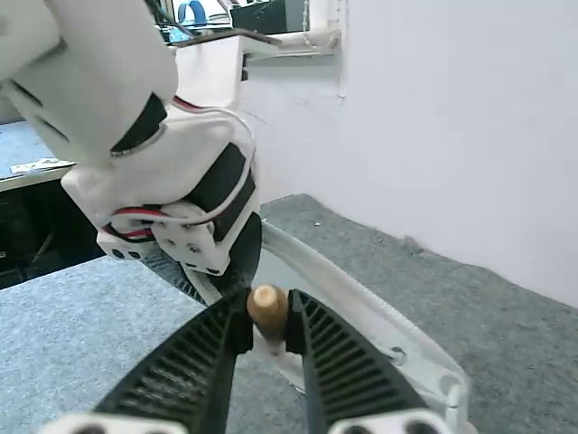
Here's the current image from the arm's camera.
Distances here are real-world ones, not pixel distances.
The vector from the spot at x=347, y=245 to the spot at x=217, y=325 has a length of 44.2 cm.
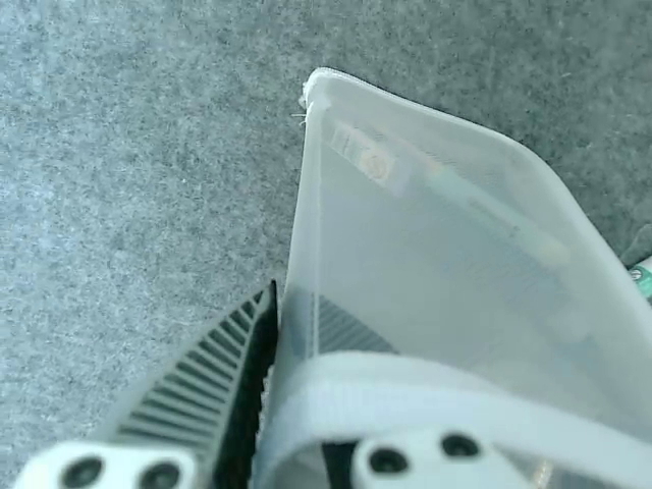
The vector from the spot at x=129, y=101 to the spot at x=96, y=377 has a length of 15.9 cm.
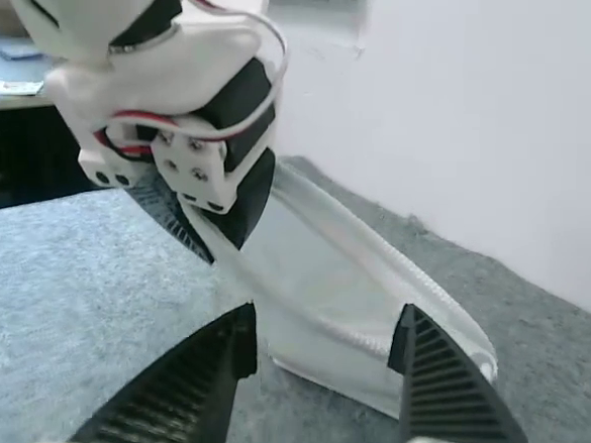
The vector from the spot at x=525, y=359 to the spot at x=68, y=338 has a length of 35.4 cm.
